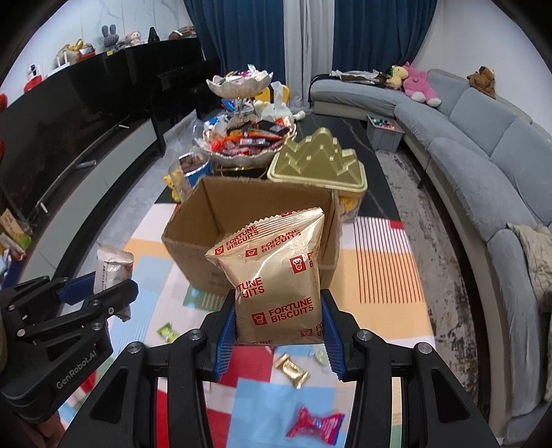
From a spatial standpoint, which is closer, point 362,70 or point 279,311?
point 279,311

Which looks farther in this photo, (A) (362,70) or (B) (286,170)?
(A) (362,70)

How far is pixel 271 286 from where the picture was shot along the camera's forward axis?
3.50 inches

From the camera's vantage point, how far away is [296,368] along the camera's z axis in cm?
27.8

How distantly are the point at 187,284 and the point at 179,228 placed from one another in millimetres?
138

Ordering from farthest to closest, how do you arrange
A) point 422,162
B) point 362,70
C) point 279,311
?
point 362,70 → point 422,162 → point 279,311

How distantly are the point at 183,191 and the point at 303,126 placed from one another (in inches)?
24.94

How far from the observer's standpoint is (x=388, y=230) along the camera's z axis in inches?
17.92

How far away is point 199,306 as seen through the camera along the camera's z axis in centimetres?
35.6

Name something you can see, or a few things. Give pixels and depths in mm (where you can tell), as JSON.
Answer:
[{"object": "red wrapped candy", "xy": [316, 426]}, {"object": "box", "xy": [193, 234], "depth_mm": 348}]

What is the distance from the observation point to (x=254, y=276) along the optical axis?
0.293ft

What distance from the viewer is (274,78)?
197.5 centimetres

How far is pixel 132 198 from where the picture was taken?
1.248m

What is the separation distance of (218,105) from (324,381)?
9.226 feet

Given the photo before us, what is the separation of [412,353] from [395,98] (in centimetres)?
206.5

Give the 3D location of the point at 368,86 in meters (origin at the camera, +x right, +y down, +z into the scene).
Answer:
(0.820, -1.391, 1.466)

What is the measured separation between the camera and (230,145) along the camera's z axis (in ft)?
1.708

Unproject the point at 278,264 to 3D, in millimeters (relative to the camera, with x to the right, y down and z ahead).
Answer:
(0, 12, 91)
